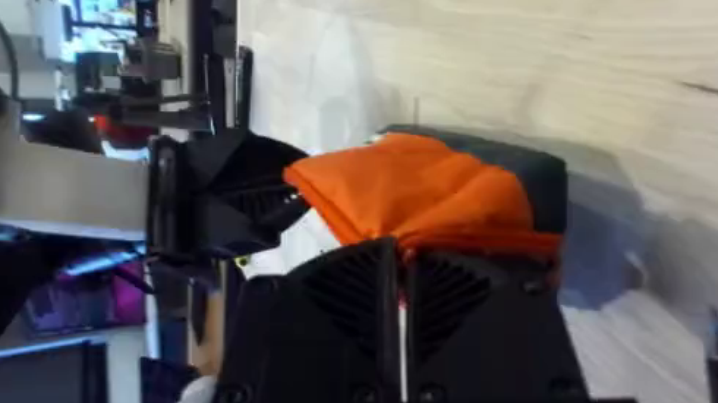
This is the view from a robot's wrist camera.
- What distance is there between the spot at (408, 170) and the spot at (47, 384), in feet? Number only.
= 9.8
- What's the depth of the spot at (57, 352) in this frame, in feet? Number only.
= 9.1
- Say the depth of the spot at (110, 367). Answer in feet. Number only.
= 8.8
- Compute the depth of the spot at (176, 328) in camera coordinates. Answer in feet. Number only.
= 7.9
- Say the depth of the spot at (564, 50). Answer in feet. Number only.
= 0.8
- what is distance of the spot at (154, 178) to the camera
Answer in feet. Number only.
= 1.3
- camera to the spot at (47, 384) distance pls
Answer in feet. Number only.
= 8.6
